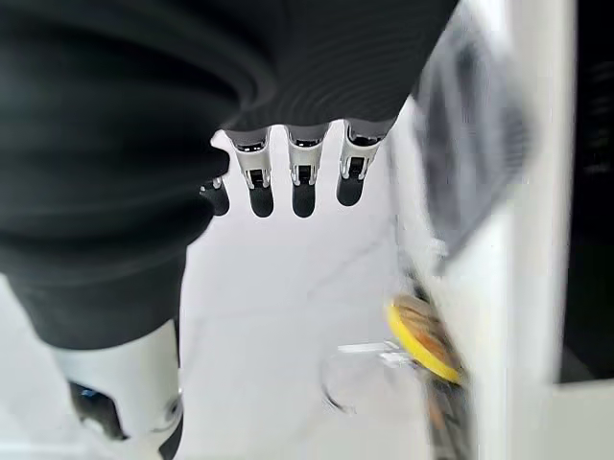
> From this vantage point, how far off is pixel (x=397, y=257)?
Depth: 83.8 cm.
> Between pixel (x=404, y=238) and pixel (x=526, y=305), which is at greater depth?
Pixel (x=404, y=238) is farther.
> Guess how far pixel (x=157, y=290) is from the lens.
About 6.2 cm.
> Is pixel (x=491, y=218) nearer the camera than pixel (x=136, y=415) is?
No.
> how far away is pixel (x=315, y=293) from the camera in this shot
That's 91.7 cm.
